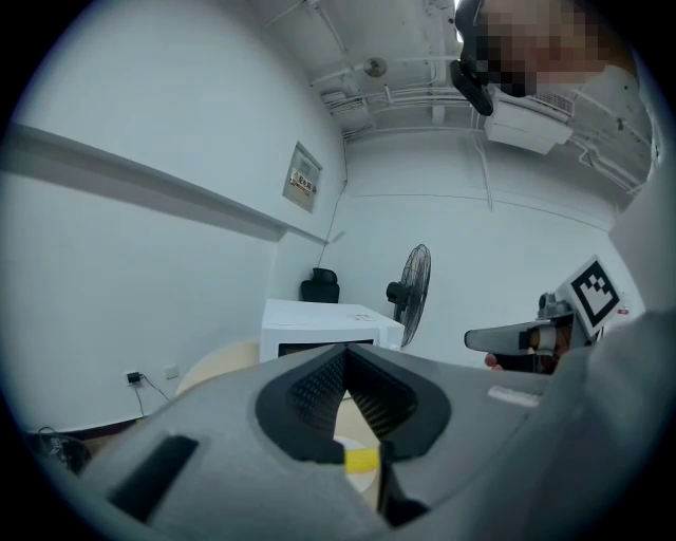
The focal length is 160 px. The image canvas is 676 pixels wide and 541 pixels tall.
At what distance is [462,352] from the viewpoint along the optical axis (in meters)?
1.31

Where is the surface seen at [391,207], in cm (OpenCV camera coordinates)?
(57.0, -69.3, 171.4)

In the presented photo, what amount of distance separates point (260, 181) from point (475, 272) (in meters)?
2.05

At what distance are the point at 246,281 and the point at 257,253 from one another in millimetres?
243

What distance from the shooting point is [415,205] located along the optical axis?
1.61 metres

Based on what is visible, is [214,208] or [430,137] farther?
[430,137]

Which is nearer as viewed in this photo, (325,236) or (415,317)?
(415,317)

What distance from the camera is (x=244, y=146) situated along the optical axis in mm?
778

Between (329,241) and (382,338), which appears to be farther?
(329,241)

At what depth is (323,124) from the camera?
4.695ft

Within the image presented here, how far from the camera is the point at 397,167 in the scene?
1.71 m

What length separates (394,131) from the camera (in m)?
1.67

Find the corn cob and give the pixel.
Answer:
(361, 459)

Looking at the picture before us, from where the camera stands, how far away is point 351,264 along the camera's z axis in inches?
72.61

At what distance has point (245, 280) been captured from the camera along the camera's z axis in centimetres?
112.5

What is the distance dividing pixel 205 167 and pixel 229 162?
16.0cm

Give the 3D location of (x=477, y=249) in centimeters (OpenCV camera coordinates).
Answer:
(138.7, -18.6, 132.6)

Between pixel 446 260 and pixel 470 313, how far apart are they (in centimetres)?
59.7
